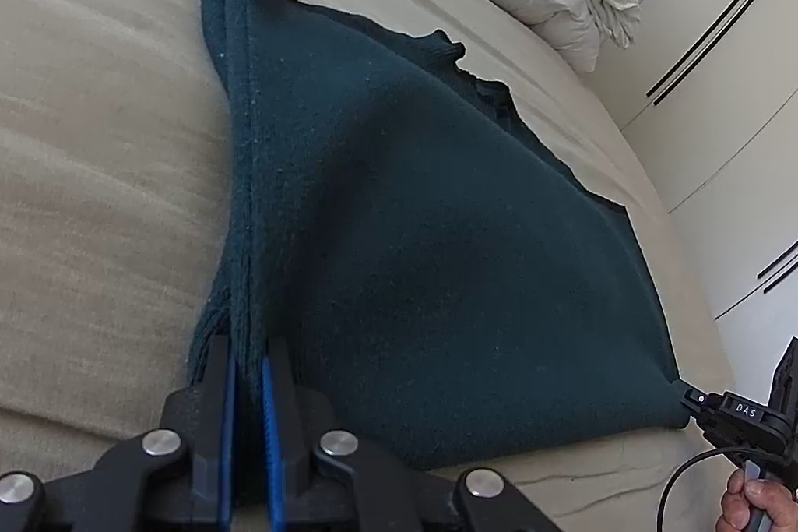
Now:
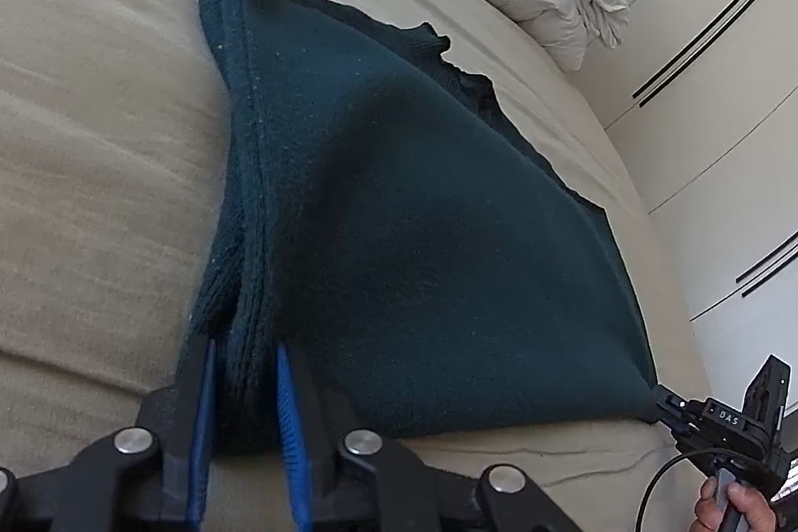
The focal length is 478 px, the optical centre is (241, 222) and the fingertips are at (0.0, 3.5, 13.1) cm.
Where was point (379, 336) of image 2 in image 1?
[389, 359]
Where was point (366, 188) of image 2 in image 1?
[373, 200]
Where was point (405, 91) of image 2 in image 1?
[416, 98]
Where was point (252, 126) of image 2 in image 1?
[247, 147]
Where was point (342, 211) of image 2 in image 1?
[348, 228]
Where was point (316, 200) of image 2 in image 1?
[311, 225]
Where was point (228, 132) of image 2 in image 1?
[231, 157]
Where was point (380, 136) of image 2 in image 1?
[390, 146]
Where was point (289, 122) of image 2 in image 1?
[287, 140]
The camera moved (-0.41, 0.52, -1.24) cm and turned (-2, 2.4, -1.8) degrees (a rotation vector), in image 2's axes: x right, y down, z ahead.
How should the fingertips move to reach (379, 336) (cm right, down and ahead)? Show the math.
Same point in image 1: (389, 359)
Lens distortion: too large to triangulate
Depth by eye ~ 16.8 cm
Right of the camera ~ 5.1 cm
Down from the camera ~ 4.2 cm
Offset = (right, down, depth) - fingertips = (5.1, 4.2, 16.8) - (0.0, 3.5, 13.1) = (5.1, 0.7, 3.7) cm
Between the fingers? no
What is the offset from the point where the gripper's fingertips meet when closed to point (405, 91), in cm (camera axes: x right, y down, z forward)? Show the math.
Same point in image 1: (416, 98)
Lens distortion: small
Without the rotation = (416, 98) rotated by (2, -2.4, 1.8) degrees = (399, 87)
Disparity in x = 399 - 405 = -6 px, too small to triangulate
Depth by eye ~ 25.5 cm
Right of the camera ~ 9.4 cm
Down from the camera ~ -7.5 cm
Offset = (right, down, depth) - fingertips = (9.4, -7.5, 25.5) - (0.0, 3.5, 13.1) = (9.4, -11.0, 12.4) cm
Between the fingers? no
